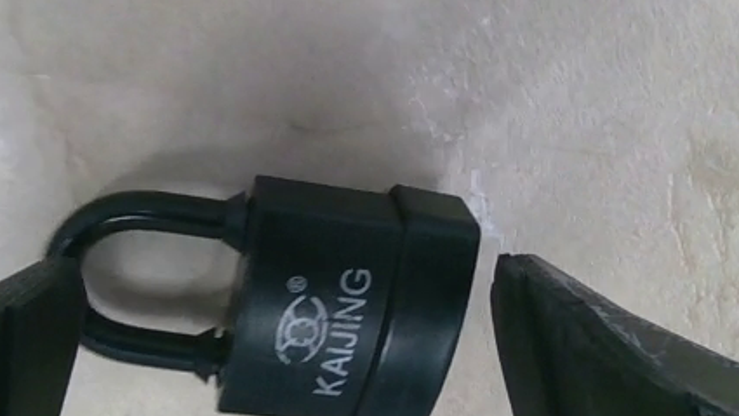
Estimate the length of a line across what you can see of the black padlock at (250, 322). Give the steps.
Real span ≈ 5.2 cm
Endpoints: (236, 412), (275, 178)
Span in pixels = √((275 − 236)² + (412 − 178)²) = 237 px
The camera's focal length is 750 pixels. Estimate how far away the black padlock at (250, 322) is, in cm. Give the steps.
Distance = focal length × real span ÷ span in pixels = 750 × 5.2 ÷ 237 = 16.5 cm
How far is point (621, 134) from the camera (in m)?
0.183
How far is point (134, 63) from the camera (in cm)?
15.6
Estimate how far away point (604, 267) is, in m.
0.196
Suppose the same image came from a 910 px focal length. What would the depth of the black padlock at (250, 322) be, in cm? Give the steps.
Distance = focal length × real span ÷ span in pixels = 910 × 5.2 ÷ 237 = 20.0 cm
